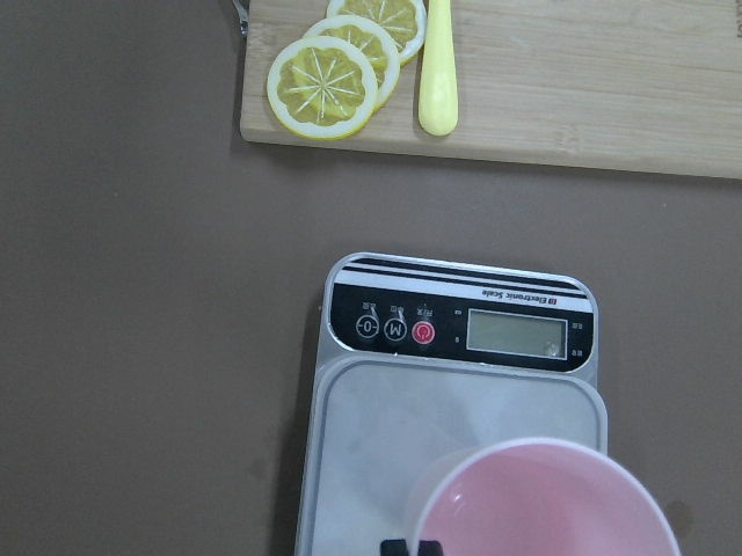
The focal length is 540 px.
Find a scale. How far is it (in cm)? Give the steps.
Pixel: (446, 358)
Endpoints: (311, 401), (606, 434)
Size in pixels = sqrt((606 - 311)^2 + (434 - 401)^2) = 297 px
Actual size: about 14.4 cm
Distance = focal length * actual size / size in pixels = 540 * 14.4 / 297 = 26.2 cm
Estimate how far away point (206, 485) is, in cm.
27.3
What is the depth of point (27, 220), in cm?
28.5
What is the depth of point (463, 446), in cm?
25.5
